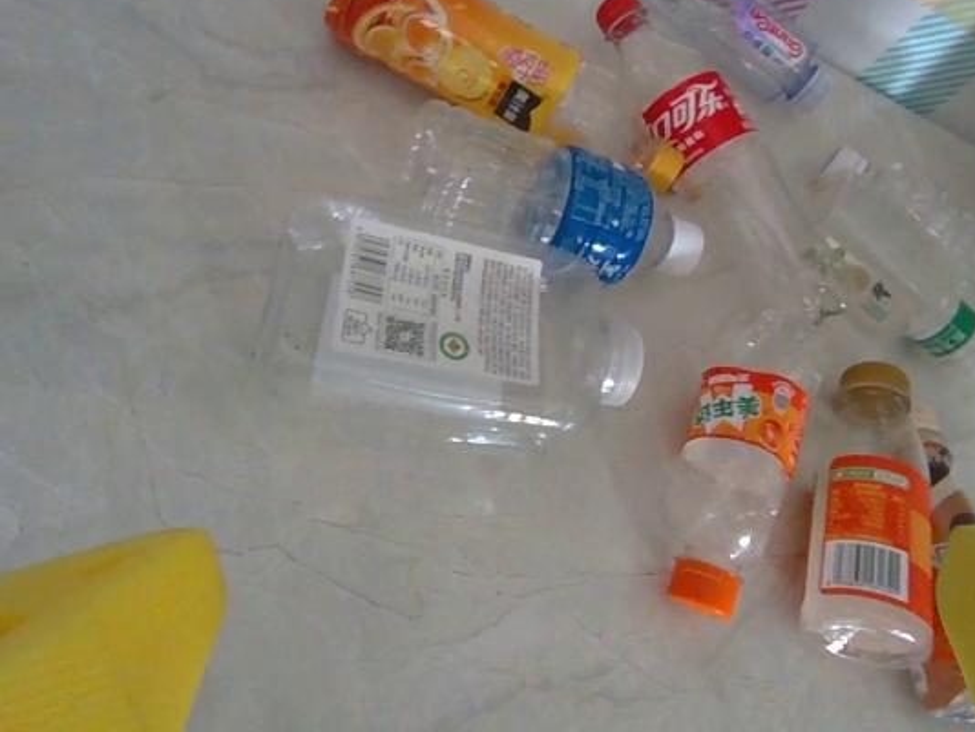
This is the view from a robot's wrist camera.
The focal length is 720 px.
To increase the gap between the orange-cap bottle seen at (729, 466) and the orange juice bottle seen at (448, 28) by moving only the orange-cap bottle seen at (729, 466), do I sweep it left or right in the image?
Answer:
right
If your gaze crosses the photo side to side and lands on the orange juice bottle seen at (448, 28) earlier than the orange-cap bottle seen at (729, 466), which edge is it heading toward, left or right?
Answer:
right
